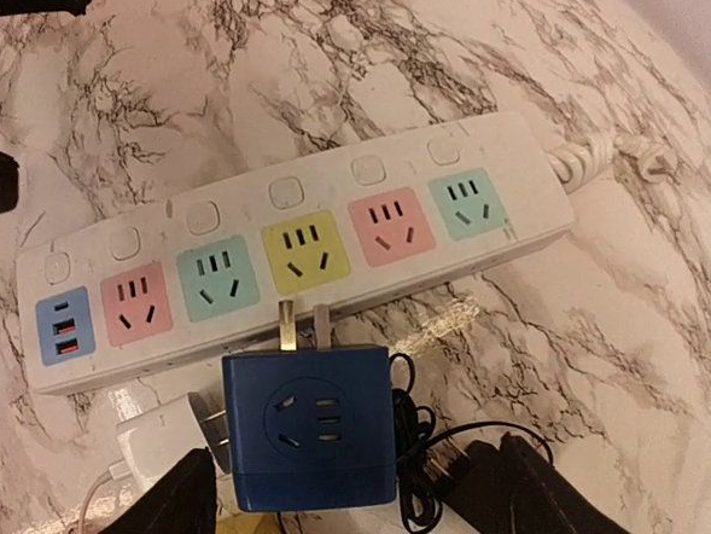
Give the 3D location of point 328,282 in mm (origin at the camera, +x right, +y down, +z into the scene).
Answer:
(-12, 7, 184)

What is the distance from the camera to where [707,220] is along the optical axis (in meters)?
0.25

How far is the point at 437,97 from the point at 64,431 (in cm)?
30.4

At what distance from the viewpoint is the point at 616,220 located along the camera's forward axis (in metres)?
0.24

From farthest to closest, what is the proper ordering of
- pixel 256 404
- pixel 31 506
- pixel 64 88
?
pixel 64 88
pixel 31 506
pixel 256 404

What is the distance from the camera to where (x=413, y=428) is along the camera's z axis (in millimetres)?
190

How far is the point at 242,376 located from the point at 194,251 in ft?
0.24

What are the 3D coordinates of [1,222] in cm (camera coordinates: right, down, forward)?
(-23.7, -2.9, 20.8)

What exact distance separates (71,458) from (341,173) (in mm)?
212

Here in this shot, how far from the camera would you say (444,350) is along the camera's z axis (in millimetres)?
209

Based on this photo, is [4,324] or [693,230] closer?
[4,324]

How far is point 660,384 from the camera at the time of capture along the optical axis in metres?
0.21

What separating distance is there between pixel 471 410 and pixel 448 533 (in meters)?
0.07

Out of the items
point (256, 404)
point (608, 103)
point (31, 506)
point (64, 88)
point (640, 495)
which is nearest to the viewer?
point (256, 404)

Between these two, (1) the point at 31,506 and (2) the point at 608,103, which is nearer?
(1) the point at 31,506

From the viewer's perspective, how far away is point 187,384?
0.19 m

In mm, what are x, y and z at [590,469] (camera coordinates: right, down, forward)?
(135, 116, 194)

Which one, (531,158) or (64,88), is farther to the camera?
(64,88)

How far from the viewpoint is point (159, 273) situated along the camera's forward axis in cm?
17.9

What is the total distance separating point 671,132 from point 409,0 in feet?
0.81

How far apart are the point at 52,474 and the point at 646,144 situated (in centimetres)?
45.8

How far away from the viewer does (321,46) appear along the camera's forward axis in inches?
10.30

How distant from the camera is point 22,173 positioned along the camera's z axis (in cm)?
22.0
